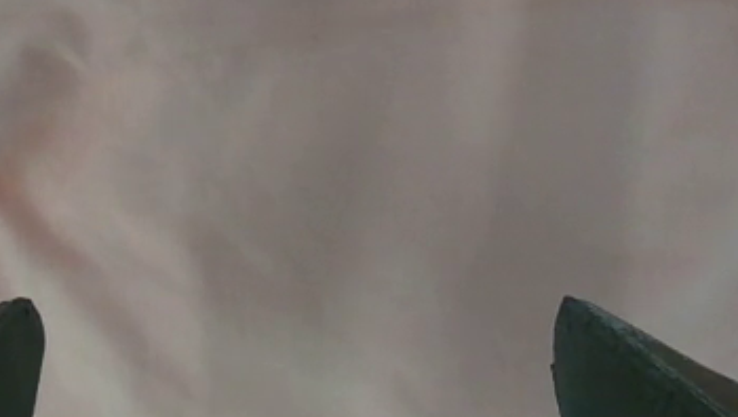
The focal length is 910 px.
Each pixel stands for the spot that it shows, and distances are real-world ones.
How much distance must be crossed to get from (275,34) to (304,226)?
4.1cm

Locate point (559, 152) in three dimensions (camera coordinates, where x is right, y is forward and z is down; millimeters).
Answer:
(40, 195, -12)

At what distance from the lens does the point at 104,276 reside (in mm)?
200

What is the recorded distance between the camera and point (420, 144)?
0.194 metres

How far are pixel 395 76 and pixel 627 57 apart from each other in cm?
4.7

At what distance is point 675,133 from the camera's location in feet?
0.636

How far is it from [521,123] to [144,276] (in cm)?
8.8

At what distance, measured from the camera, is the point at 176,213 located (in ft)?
0.647

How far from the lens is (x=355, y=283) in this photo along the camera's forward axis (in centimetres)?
20.0

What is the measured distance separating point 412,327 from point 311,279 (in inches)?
0.98

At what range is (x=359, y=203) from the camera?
0.197 m

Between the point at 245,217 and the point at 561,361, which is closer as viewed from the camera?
the point at 561,361

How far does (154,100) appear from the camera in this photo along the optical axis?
19.2 cm

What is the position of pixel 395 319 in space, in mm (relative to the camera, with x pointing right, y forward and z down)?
(5, 202, 25)

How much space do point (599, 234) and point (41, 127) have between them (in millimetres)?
122

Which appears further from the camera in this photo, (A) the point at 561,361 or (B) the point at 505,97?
(B) the point at 505,97

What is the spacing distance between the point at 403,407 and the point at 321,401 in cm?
1.9

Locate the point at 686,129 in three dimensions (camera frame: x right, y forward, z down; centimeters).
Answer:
(6.5, 19.3, -1.6)

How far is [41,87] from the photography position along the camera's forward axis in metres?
0.191

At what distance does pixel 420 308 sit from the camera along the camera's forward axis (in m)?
0.202

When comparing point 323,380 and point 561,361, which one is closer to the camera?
point 561,361
